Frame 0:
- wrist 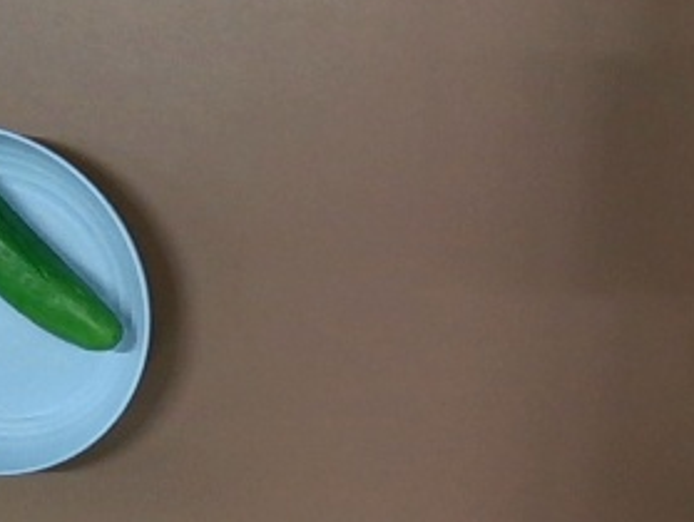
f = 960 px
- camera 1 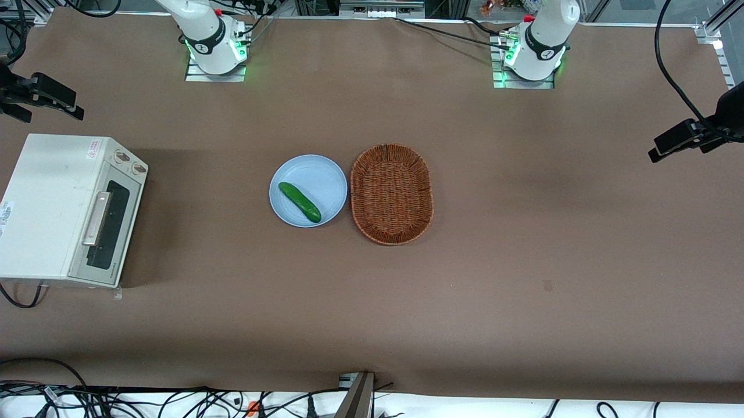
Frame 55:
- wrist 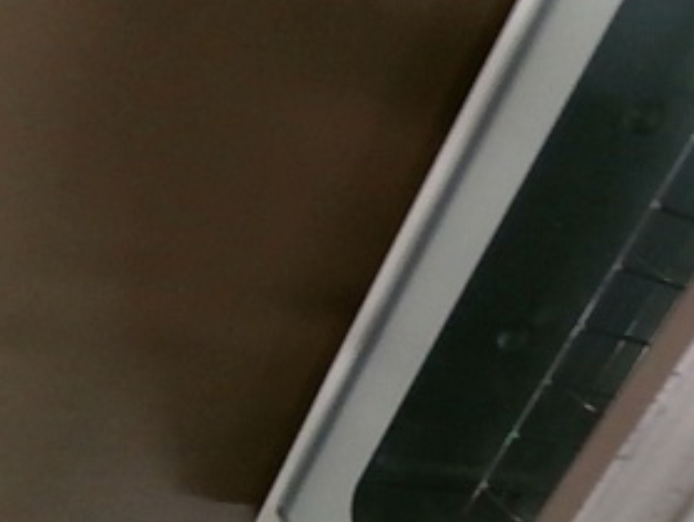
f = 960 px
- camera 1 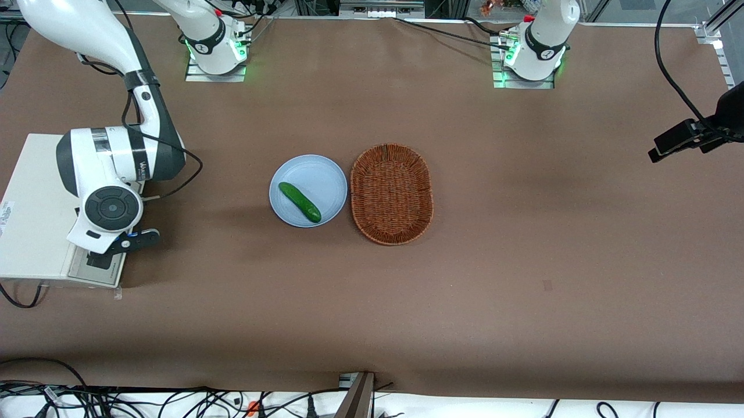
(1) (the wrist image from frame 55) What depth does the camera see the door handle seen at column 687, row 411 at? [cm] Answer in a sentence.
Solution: By my estimate, the door handle seen at column 687, row 411 is 17.5 cm from the camera.
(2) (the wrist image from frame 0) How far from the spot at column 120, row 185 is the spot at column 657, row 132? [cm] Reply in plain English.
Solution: Straight-line distance, the spot at column 657, row 132 to the spot at column 120, row 185: 34.0 cm.
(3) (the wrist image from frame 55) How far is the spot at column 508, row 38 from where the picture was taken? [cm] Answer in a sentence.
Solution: The spot at column 508, row 38 has a depth from the camera of 30.2 cm.
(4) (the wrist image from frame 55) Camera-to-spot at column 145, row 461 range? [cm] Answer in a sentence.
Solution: The camera sees the spot at column 145, row 461 at a depth of 39.2 cm.
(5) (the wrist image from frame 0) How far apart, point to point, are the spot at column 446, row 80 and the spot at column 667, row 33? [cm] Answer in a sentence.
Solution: The Euclidean distance from the spot at column 446, row 80 to the spot at column 667, row 33 measures 13.7 cm.
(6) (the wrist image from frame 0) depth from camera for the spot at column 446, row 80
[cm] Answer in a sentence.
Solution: The distance from the camera to the spot at column 446, row 80 comes out to 59.5 cm.
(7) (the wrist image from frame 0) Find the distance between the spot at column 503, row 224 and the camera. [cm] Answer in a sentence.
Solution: Measured from the camera, the spot at column 503, row 224 is 60.0 cm away.
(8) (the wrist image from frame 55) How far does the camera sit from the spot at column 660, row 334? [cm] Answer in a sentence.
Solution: The distance from the camera to the spot at column 660, row 334 is 17.5 cm.
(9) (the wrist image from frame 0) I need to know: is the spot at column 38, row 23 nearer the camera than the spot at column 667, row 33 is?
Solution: nope
